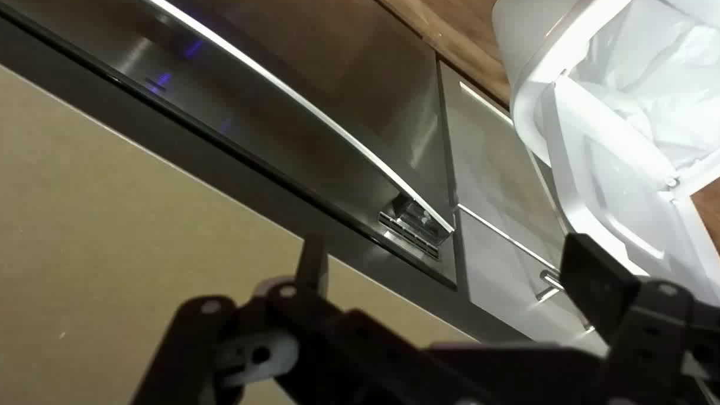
**Question:** Camera-to-tan-brown countertop near (102, 242) range? (Unit: cm) Number only.
**Answer:** 31.5

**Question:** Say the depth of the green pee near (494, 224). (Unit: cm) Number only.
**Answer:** Not visible

